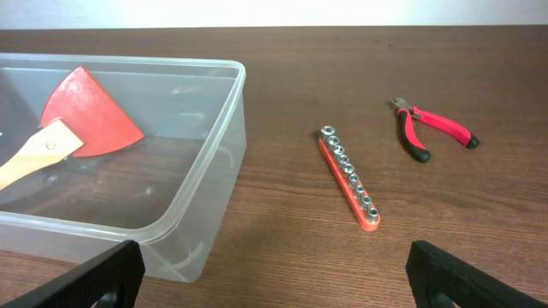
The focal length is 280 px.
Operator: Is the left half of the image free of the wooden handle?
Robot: no
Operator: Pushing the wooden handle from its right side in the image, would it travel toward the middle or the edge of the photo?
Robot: the edge
